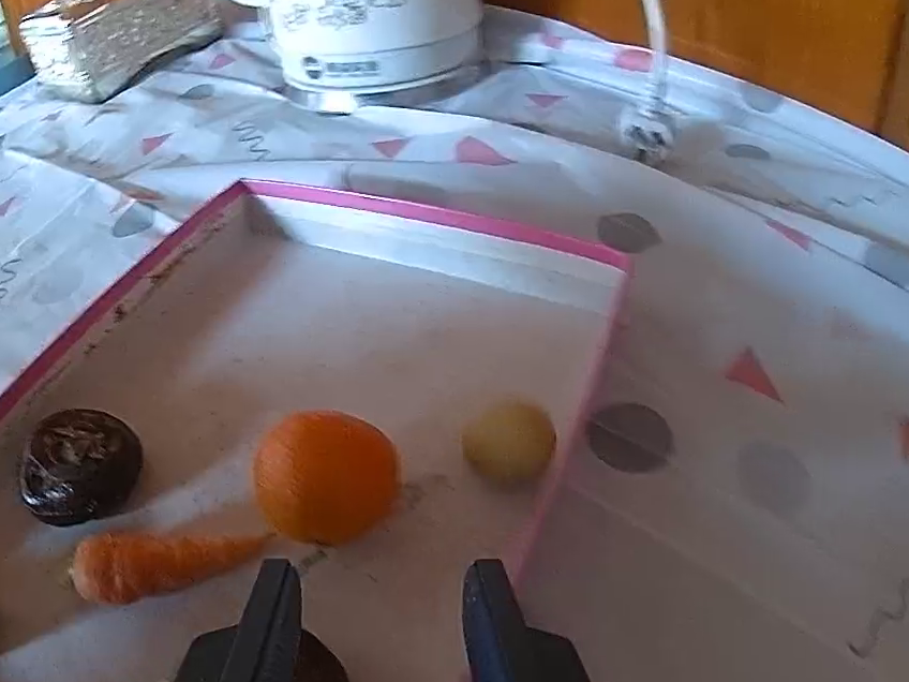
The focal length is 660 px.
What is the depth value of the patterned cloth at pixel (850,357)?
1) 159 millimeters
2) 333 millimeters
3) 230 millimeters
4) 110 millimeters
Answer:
3)
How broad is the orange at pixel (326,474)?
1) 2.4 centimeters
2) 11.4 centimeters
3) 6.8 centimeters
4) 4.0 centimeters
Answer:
4)
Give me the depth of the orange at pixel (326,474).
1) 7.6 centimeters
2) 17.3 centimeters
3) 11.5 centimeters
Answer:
2)
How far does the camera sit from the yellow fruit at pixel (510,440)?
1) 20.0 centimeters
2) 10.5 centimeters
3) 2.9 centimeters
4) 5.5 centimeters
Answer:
1)
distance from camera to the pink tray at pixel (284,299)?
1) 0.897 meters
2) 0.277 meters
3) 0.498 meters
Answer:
2)
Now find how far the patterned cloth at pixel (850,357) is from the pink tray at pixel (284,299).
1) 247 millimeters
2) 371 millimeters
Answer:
1)
